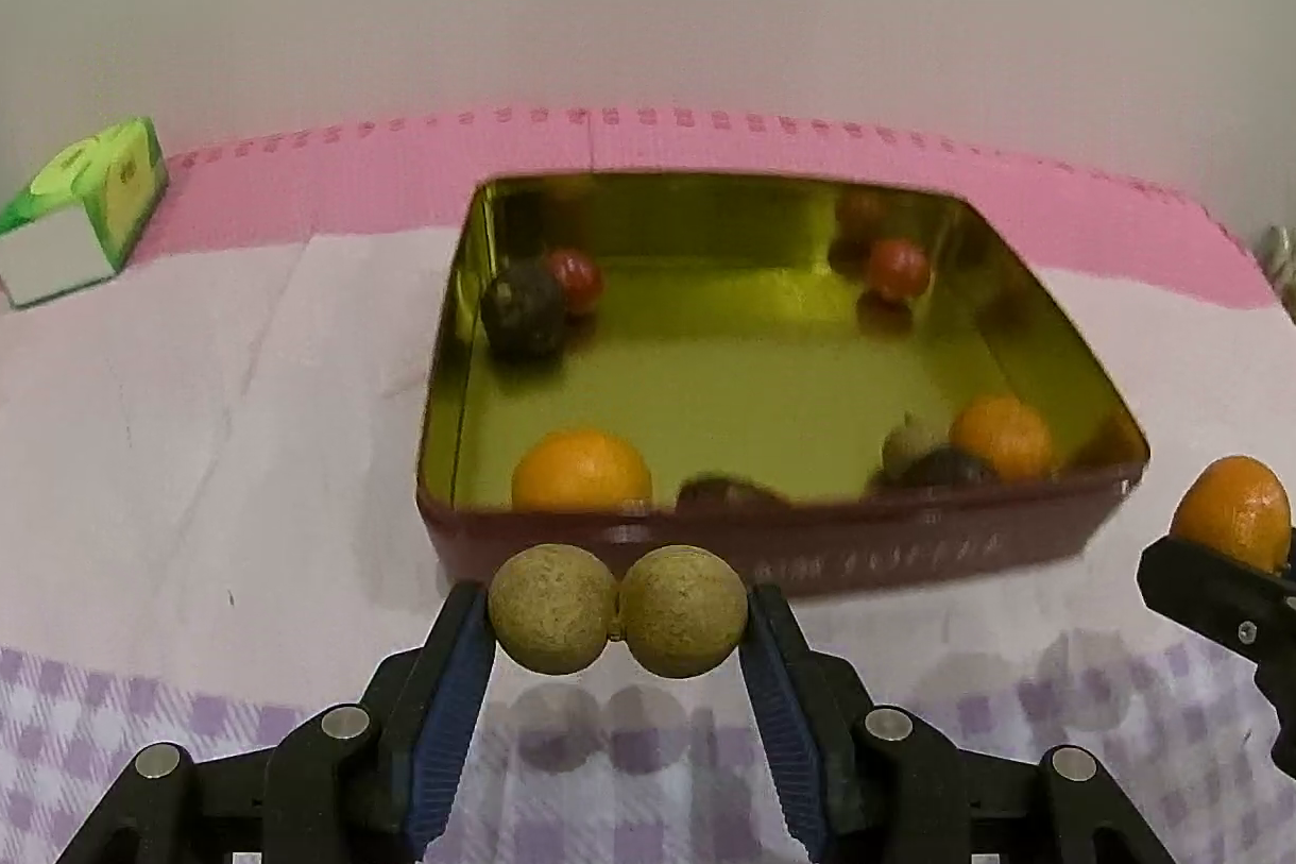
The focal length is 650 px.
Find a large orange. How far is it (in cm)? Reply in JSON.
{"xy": [584, 468], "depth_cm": 18.2}
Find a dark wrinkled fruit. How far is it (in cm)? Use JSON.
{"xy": [525, 315], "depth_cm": 24.5}
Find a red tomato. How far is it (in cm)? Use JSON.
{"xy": [897, 271], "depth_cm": 27.4}
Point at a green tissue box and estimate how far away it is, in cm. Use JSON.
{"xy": [65, 233], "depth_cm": 27.8}
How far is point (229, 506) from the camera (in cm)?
20.8
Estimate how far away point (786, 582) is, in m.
0.18
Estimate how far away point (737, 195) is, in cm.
27.8
